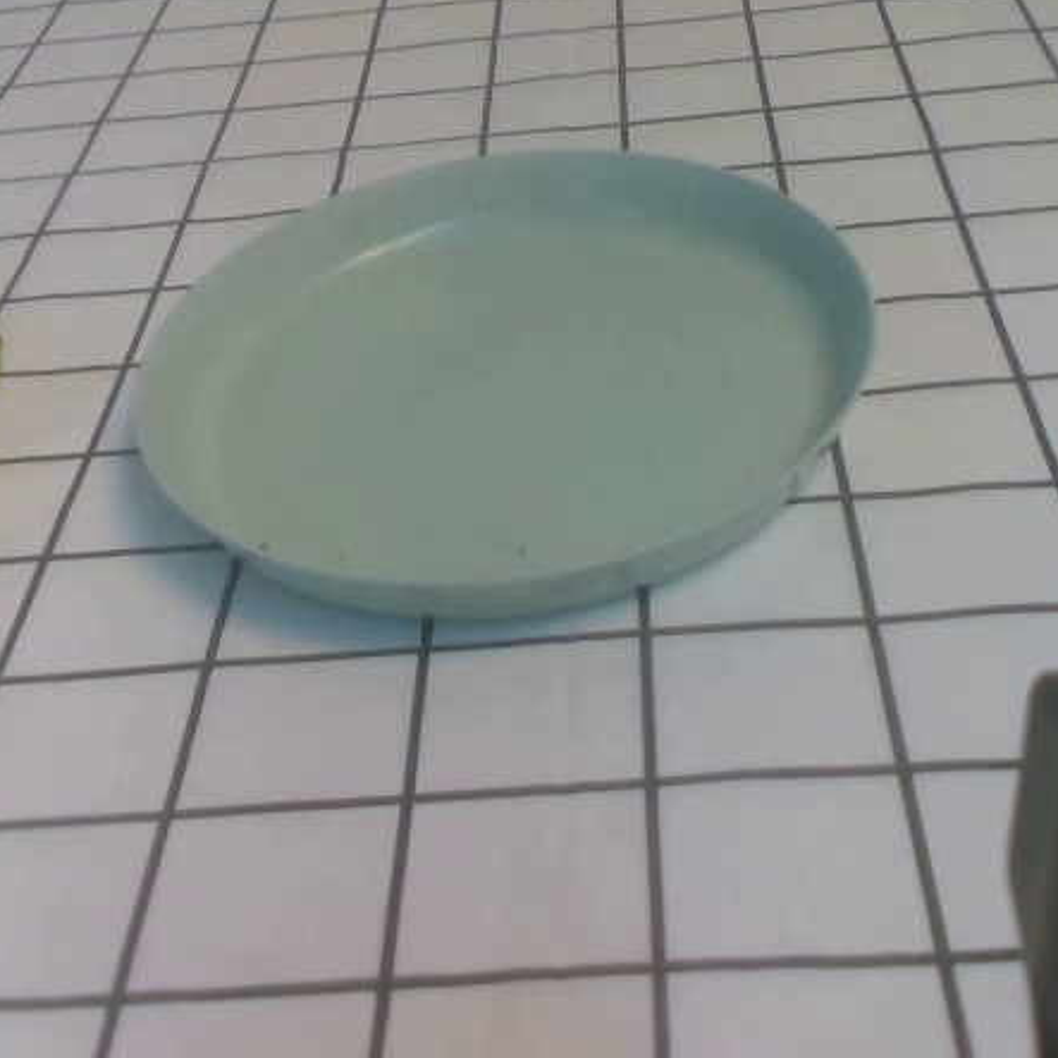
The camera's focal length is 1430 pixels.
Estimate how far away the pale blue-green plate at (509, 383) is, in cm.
35.6
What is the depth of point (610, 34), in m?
0.554
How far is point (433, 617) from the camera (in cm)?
31.9
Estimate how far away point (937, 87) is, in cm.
49.6
